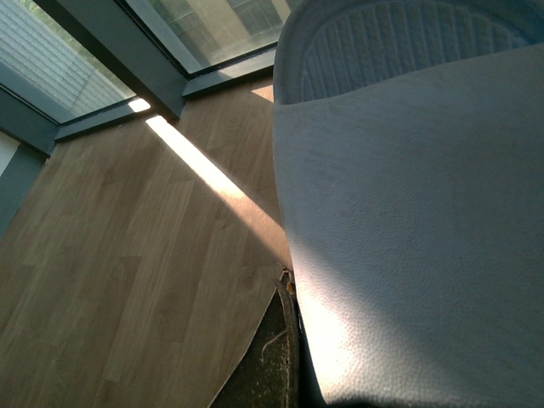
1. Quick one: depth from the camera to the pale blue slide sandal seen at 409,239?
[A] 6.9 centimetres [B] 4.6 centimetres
[A]
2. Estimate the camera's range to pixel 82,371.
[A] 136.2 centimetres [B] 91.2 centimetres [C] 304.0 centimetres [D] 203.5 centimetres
[B]
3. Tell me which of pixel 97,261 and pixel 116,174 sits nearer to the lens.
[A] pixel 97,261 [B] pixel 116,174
[A]
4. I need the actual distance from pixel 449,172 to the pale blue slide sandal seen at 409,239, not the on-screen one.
1.8 centimetres
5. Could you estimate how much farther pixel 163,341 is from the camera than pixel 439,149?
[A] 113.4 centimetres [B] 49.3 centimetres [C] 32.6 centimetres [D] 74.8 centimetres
[D]
